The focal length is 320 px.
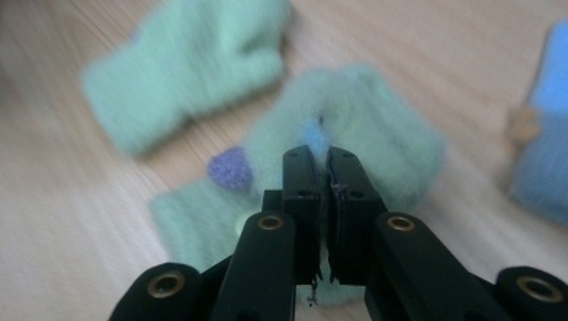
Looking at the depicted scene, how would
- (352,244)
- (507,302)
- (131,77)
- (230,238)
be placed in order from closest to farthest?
(507,302) → (352,244) → (230,238) → (131,77)

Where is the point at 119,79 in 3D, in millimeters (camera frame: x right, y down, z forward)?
(-77, -38, 148)

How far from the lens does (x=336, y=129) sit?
11.3 centimetres

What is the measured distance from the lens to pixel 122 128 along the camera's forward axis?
0.456ft

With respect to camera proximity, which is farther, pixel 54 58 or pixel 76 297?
pixel 54 58

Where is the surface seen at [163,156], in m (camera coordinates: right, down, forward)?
(-0.058, -0.002, 0.151)

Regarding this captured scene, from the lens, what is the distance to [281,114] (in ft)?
0.396

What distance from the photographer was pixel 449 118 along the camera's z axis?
5.65 inches

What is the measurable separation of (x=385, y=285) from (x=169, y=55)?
5.36 inches

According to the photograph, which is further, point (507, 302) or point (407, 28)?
point (407, 28)

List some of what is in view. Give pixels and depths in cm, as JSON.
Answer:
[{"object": "blue glove", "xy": [560, 131], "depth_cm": 12.6}]

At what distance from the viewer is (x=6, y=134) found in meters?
0.165

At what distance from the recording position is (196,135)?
15.3 centimetres

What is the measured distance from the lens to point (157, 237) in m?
0.131

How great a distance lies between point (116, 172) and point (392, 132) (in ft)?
0.412

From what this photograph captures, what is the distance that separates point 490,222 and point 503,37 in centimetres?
9.8

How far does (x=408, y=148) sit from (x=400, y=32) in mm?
85

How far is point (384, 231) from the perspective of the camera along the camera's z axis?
0.228 ft
